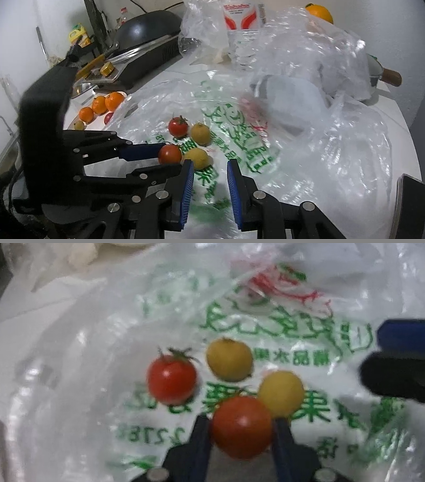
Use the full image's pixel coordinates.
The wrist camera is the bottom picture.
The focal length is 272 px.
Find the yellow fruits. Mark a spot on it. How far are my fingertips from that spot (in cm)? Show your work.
Where the fingertips would meet: pixel (239, 428), depth ≈ 13.1 cm
Yellow fruits: pixel (229, 358), depth ≈ 14.9 cm
Ahead = object depth - fingertip depth = 14.9 - 13.1 = 1.8 cm
Right of the fingertips ≈ -0.5 cm
Down from the fingertips ≈ -3.4 cm
Distance = √(ahead² + right² + down²) = √(1.8² + (-0.5)² + (-3.4)²) = 3.9 cm
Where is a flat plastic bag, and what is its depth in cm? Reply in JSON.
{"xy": [286, 346], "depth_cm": 17.4}
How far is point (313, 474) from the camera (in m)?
0.078
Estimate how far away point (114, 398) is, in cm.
13.5
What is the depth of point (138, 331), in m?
0.151
